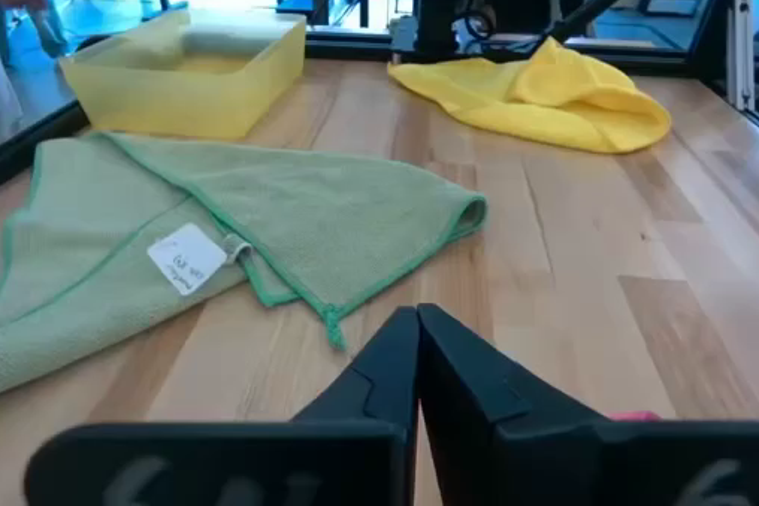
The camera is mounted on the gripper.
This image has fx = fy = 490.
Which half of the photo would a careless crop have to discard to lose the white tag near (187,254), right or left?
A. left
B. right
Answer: A.
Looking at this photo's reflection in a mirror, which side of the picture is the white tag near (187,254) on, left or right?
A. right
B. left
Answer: A.
